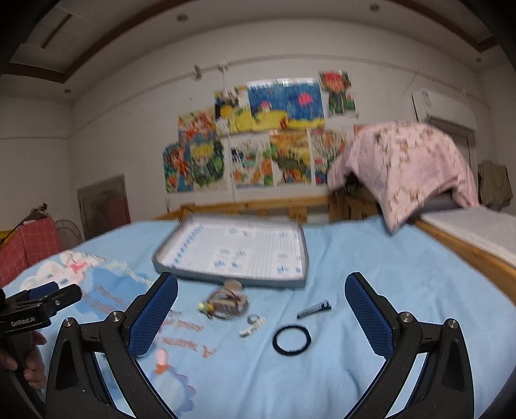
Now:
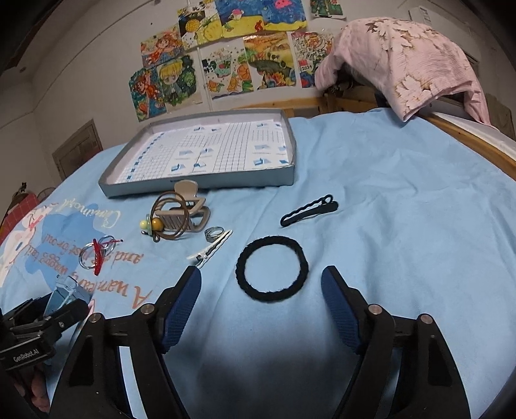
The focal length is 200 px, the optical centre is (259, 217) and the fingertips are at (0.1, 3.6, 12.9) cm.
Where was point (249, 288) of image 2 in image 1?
[279, 348]
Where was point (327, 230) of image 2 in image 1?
[323, 322]
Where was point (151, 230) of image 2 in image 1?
[207, 311]
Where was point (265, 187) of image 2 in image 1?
[284, 288]
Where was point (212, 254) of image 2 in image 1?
[254, 331]
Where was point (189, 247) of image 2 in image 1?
[236, 326]
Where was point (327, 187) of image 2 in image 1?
[326, 294]
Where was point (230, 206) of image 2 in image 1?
[262, 302]
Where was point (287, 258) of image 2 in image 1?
[300, 335]
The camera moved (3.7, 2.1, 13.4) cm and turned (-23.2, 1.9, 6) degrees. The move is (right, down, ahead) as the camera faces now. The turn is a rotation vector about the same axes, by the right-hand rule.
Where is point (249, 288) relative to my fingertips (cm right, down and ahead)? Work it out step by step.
In image 1: (279, 348)
Lens distortion: too large to triangulate
Depth by eye ≈ 13.2 cm
Right of the camera ≈ -0.7 cm
Down from the camera ≈ 4.9 cm
Offset = (right, down, depth) - fingertips = (-0.7, 4.9, 13.2) - (0.1, 3.6, 12.9) = (-0.8, 1.3, 0.3) cm
If I closed now, would that point be between the fingertips? maybe
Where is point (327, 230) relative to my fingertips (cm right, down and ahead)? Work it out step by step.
In image 1: (323, 322)
Lens distortion: too large to triangulate
Depth by eye ≈ 15.4 cm
Right of the camera ≈ 5.5 cm
Down from the camera ≈ 1.1 cm
Offset = (right, down, depth) - fingertips = (5.5, 1.1, 15.4) - (0.1, 3.6, 12.9) = (5.4, -2.5, 2.5) cm
If I closed now, would that point be between the fingertips? no
